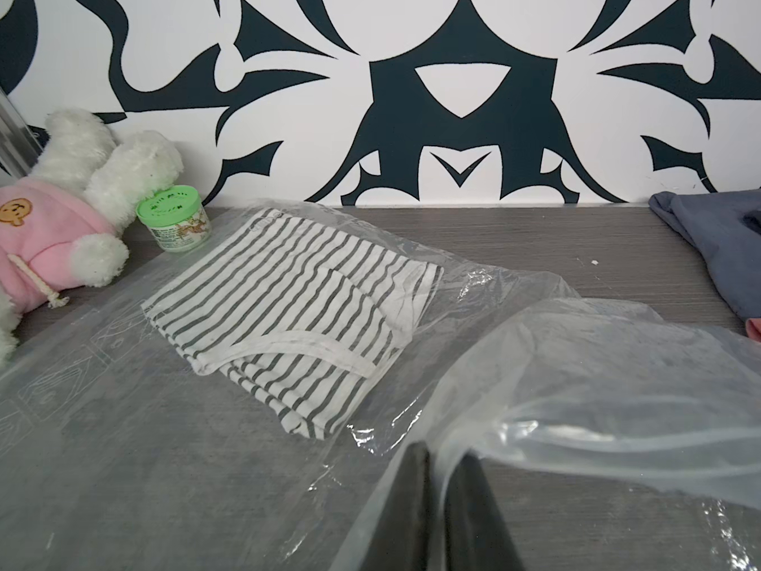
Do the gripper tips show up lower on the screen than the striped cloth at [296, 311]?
Yes.
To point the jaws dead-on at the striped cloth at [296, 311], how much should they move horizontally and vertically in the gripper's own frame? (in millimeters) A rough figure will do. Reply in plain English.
Move the gripper 141 mm left and 144 mm down.
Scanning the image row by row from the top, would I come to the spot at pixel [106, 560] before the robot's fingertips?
No.
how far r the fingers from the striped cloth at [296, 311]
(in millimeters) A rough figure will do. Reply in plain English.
It's 337 mm.
